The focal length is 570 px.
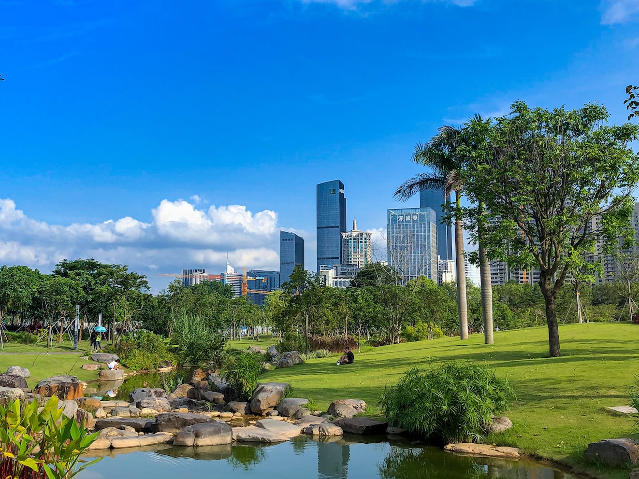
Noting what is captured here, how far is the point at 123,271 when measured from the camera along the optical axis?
1903 inches

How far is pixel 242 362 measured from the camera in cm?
1982

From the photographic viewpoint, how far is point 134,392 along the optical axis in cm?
1900

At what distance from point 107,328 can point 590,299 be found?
4782cm

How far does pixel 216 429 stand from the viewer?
1254cm

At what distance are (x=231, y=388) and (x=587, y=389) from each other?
1136 cm

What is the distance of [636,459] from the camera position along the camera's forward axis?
8652mm

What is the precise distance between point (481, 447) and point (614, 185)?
11.6m

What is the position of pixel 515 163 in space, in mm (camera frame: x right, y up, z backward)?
(6300, 2472, -18798)

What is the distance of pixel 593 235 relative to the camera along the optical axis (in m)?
19.7

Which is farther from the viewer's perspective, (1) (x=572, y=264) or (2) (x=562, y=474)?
(1) (x=572, y=264)

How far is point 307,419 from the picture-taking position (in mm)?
14119

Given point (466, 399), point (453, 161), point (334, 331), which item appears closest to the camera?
point (466, 399)

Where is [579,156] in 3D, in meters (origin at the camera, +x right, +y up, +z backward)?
(8.06, 2.61, -18.23)

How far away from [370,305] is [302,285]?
7.86 meters

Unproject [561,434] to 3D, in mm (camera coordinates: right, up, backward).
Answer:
(4339, -3507, -10667)

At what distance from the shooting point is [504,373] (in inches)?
652

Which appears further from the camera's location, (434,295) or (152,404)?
(434,295)

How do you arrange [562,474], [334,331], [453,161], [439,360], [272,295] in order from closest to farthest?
[562,474]
[439,360]
[453,161]
[334,331]
[272,295]

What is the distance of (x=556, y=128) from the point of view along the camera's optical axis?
1927cm

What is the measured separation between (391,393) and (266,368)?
52.2ft

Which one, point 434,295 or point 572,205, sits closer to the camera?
point 572,205

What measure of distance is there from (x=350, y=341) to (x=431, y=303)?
10841 mm
